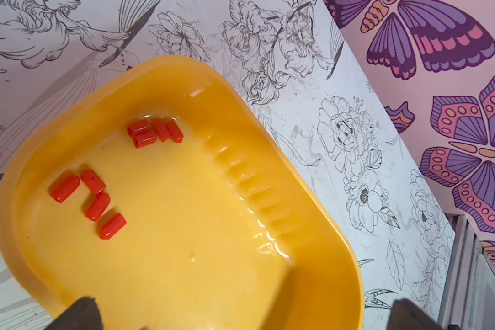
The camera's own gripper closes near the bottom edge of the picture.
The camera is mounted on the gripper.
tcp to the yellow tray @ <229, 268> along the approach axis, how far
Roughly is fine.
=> About 0.12 meters.
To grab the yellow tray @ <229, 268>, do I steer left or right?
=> Left.
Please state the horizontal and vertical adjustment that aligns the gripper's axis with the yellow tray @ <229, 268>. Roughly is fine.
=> Left: 0.01 meters / down: 0.12 meters.
